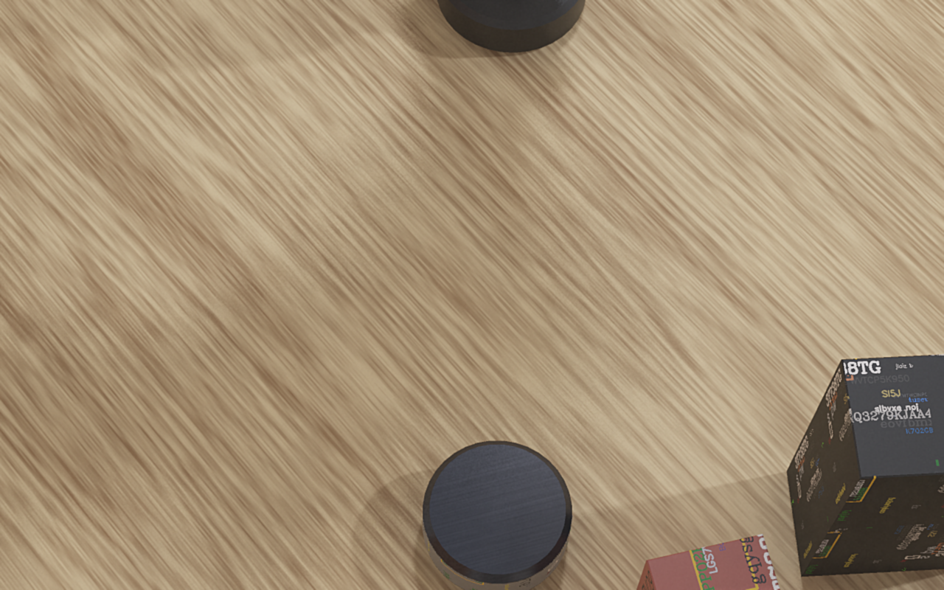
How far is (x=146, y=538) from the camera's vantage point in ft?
3.588

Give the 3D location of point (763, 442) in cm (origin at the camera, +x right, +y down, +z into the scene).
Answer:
(17.3, 8.7, 112.5)

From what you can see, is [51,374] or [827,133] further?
[827,133]

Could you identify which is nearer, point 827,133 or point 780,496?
point 780,496

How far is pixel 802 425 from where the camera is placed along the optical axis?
1130 mm

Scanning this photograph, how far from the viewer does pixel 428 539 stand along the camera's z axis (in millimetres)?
1066

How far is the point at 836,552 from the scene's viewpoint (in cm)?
104.9

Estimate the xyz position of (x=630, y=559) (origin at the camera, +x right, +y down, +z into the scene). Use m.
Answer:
(0.092, 0.153, 1.093)

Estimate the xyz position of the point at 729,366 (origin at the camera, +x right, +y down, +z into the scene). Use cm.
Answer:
(15.6, 4.3, 114.6)

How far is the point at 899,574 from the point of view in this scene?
3.582 ft

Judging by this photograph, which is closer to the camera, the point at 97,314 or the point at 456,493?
the point at 456,493

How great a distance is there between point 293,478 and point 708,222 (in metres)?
0.305

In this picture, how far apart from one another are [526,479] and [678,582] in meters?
0.110

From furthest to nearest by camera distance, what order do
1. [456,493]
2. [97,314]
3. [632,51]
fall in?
1. [632,51]
2. [97,314]
3. [456,493]

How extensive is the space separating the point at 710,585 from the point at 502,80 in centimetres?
37.9

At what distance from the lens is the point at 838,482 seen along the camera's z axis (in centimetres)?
98.5

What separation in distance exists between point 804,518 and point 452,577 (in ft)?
0.663

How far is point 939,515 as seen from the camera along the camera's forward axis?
3.283ft

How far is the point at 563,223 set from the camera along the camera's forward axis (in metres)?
1.185

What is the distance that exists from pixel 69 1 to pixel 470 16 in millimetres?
267

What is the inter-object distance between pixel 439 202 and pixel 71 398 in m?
0.256

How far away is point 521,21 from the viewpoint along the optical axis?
1.207 m

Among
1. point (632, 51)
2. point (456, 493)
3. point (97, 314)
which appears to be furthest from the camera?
point (632, 51)
